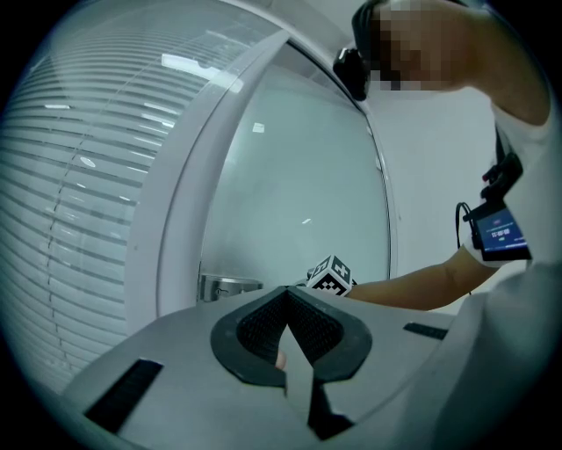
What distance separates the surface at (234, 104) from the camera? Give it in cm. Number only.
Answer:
17.7
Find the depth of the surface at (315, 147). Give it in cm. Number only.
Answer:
61.3
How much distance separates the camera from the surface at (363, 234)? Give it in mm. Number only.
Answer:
606
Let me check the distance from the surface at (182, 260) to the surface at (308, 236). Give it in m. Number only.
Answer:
0.464
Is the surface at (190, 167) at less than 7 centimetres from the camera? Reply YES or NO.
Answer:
NO
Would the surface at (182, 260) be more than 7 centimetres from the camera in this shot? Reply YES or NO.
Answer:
YES
